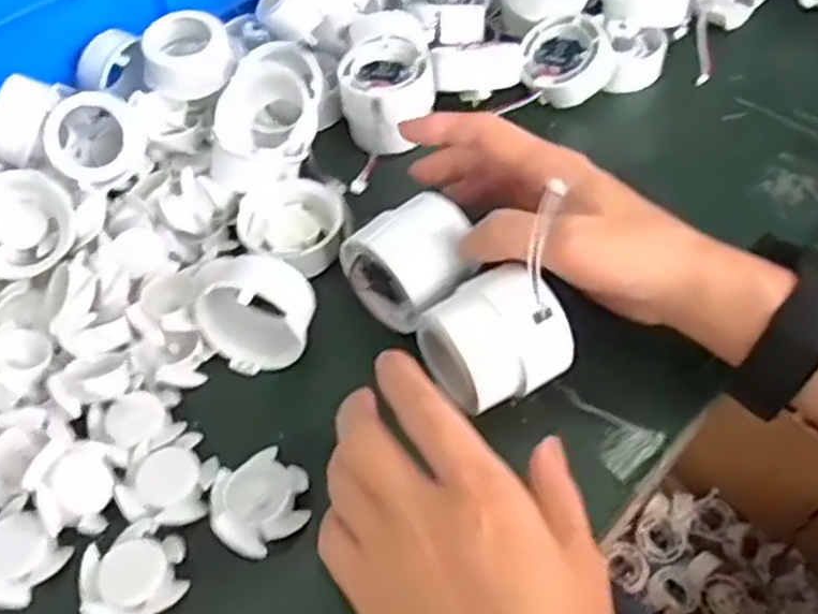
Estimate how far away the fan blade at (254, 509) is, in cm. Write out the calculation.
Edge pixels: (260, 450), (260, 560)
Real span ~ 4.6 cm
Apparent span = 560 - 450 = 110 px
Focal length ~ 810 px
Distance from the camera = focal length * real span / apparent span = 810 * 4.6 / 110 = 33.9 cm
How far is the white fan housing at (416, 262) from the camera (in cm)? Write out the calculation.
Edge pixels: (361, 303), (459, 207)
Real span ~ 6.6 cm
Apparent span = sqrt((459 - 361)**2 + (303 - 207)**2) = 137 px
Distance from the camera = focal length * real span / apparent span = 810 * 6.6 / 137 = 39.0 cm
